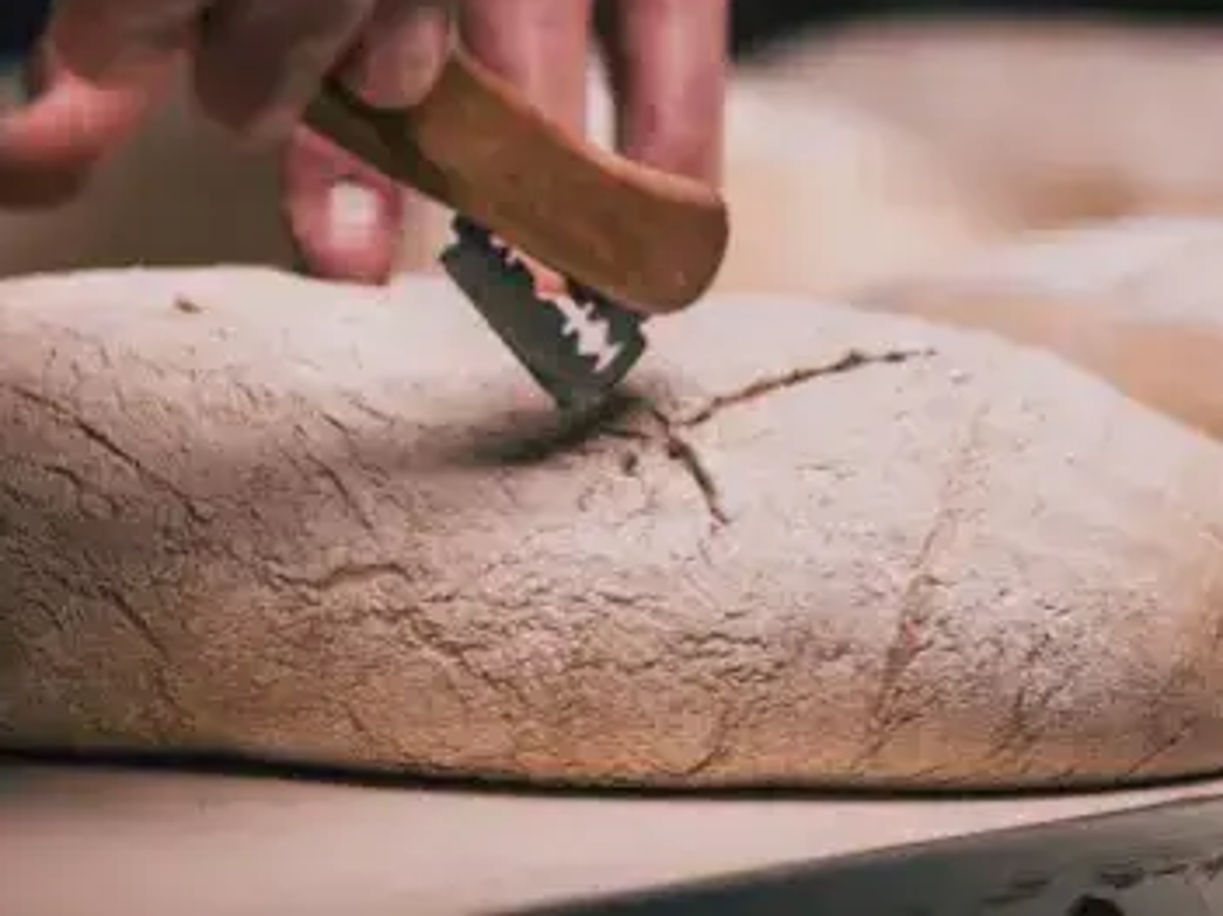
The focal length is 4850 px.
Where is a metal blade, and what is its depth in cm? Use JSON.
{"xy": [545, 325], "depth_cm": 67.1}
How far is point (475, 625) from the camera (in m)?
0.656
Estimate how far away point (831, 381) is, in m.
0.699
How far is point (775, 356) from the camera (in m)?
0.704
